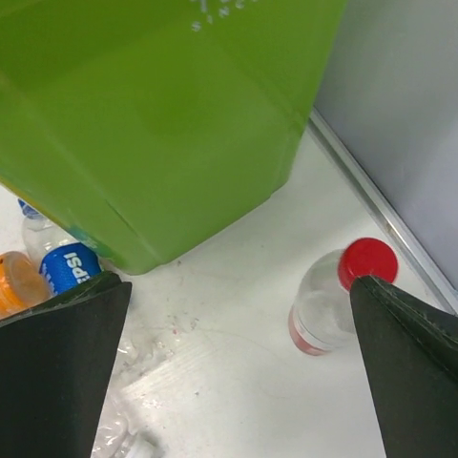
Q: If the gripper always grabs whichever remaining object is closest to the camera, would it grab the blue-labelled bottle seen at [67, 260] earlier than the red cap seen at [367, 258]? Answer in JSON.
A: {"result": "no"}
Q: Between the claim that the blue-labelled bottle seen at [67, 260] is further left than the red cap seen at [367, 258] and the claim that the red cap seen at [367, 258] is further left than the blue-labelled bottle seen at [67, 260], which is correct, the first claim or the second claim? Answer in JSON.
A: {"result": "the first claim"}
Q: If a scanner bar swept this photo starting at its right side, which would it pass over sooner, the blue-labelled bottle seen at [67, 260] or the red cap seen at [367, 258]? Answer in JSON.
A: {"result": "the red cap"}
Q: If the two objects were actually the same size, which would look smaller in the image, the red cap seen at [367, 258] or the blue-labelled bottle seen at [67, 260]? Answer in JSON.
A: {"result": "the blue-labelled bottle"}
